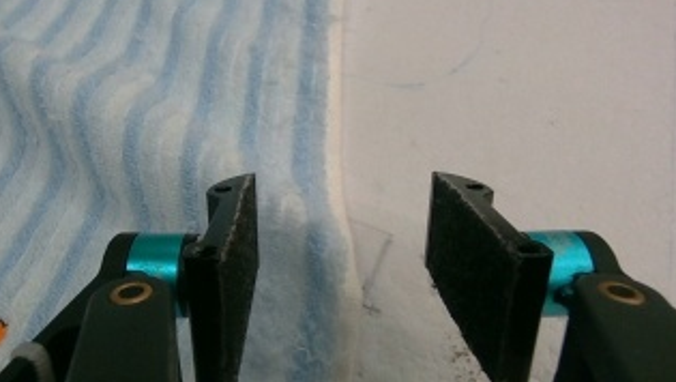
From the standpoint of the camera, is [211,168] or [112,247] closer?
[112,247]

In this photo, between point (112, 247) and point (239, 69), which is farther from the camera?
point (239, 69)

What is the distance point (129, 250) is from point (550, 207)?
0.408 ft

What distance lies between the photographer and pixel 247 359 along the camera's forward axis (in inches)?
4.69

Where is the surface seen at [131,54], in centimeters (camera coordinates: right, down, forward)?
(-8.4, -5.6, 18.4)

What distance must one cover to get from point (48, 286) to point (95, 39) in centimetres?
11.4

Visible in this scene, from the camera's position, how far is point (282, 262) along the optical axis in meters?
0.135

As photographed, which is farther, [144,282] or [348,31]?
[348,31]

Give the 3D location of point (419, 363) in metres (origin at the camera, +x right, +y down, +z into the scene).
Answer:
(0.020, 0.044, 0.121)

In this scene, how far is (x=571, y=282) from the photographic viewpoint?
75 millimetres

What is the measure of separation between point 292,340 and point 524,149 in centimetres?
10.0

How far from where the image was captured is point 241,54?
18.7 cm

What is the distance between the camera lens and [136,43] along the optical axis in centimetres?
18.9

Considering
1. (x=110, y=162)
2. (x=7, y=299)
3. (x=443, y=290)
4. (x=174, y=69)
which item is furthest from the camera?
(x=174, y=69)

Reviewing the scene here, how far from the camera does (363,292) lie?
0.131m

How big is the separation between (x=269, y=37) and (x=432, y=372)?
143mm

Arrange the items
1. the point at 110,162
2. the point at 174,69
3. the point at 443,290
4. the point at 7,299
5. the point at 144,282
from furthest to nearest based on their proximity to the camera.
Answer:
the point at 174,69 > the point at 110,162 > the point at 7,299 > the point at 443,290 > the point at 144,282

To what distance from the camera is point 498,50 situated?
0.628ft

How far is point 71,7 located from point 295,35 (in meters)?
0.106

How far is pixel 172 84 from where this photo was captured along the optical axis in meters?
0.174

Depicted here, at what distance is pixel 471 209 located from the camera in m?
0.086

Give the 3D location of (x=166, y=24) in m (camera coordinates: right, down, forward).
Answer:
(-0.075, -0.072, 0.197)

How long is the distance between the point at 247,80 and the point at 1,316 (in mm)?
113
